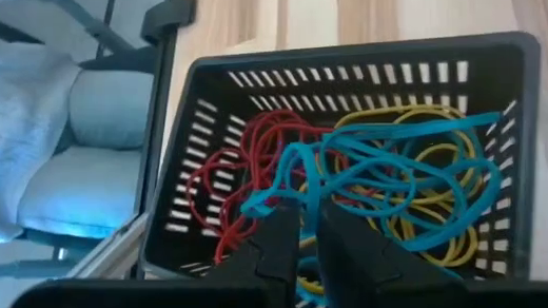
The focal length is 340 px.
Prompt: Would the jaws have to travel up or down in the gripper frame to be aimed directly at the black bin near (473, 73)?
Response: Up.

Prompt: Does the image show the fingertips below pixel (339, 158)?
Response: Yes.

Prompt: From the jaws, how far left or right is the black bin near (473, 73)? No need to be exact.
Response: 7 cm to the right.

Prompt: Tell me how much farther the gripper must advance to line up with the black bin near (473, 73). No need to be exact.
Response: 4 cm.

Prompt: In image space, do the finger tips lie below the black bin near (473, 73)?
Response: Yes.

